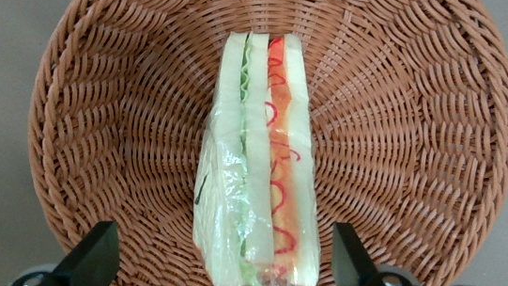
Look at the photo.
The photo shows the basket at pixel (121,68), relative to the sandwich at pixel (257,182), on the left.
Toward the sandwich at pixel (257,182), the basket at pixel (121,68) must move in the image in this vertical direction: down.
